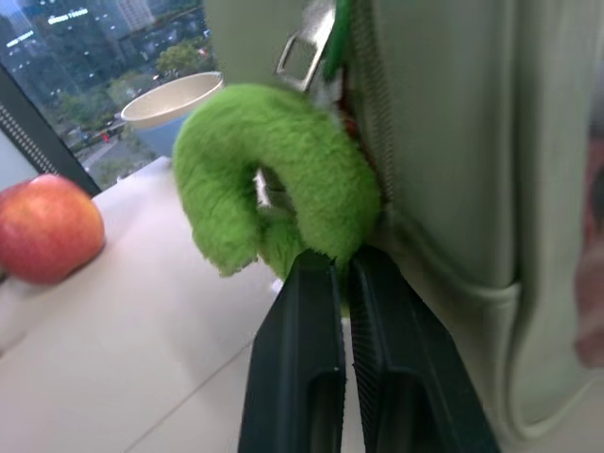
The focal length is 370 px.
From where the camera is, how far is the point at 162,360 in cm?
22.9

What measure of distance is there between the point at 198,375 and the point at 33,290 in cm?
26.9

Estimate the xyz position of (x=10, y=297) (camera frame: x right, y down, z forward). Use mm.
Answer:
(-300, 73, 376)

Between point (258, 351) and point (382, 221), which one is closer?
point (258, 351)

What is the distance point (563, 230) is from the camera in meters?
0.069

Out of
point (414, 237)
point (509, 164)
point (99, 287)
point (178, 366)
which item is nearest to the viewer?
point (509, 164)

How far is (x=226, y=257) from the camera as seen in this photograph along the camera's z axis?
3.94 inches

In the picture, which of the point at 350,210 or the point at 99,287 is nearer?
the point at 350,210

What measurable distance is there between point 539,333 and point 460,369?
3.3 centimetres

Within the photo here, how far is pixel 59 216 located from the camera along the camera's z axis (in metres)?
0.325

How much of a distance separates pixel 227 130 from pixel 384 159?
36 mm

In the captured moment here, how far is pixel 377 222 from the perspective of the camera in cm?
9.1

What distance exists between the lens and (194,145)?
0.298 ft

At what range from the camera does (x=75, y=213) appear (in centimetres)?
33.5

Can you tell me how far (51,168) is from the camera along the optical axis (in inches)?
31.34

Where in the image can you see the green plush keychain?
[275,189]

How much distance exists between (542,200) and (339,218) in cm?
3.8

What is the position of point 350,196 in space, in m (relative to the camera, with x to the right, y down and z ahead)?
(0.010, -0.007, 0.080)
